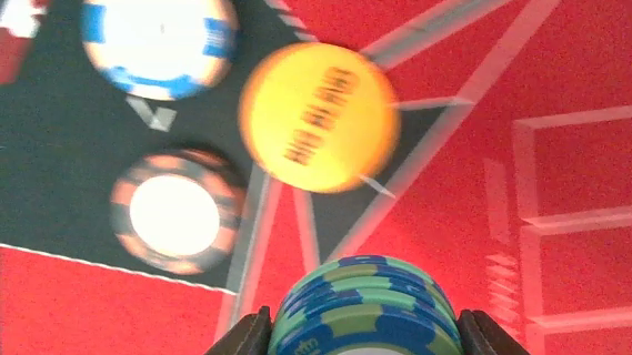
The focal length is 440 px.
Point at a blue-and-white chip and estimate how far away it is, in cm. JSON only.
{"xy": [159, 26], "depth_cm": 12.6}
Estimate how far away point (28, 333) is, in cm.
16.4
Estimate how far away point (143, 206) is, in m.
0.142
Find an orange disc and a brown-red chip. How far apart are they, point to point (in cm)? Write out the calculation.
Orange disc: at (320, 118), depth ~ 14.2 cm
Brown-red chip: at (176, 210), depth ~ 14.3 cm
Difference in the image plane ~ 5.6 cm
Depth difference = 14.3 - 14.2 = 0.1 cm
Straight-line distance = sqrt(difference in the image plane**2 + depth difference**2) = sqrt(5.6**2 + 0.1**2) = 5.6 cm
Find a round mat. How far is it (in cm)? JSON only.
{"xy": [622, 49], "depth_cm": 14.0}
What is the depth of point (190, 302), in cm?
15.9
